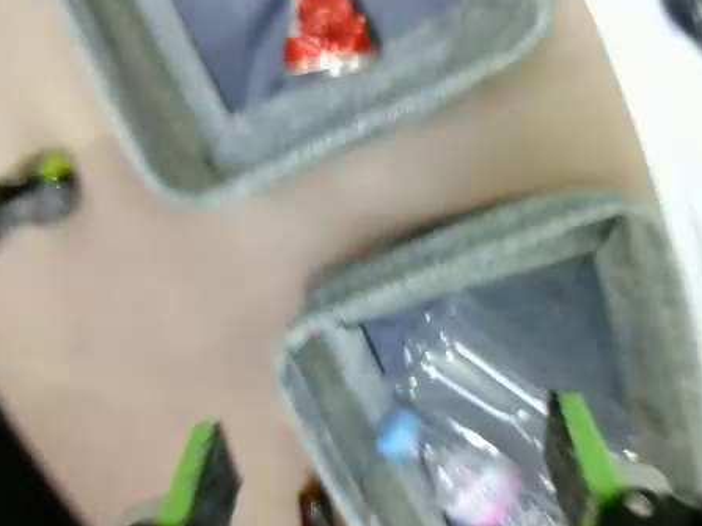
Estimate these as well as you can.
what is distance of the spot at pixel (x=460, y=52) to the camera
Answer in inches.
That's 12.0 inches.
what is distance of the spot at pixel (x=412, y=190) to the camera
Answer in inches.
That's 13.9 inches.
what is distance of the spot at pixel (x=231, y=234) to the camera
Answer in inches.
That's 15.1 inches.
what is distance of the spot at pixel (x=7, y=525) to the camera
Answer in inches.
That's 19.7 inches.
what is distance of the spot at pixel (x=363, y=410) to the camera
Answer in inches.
That's 14.5 inches.
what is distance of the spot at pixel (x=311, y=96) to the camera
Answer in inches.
That's 13.2 inches.
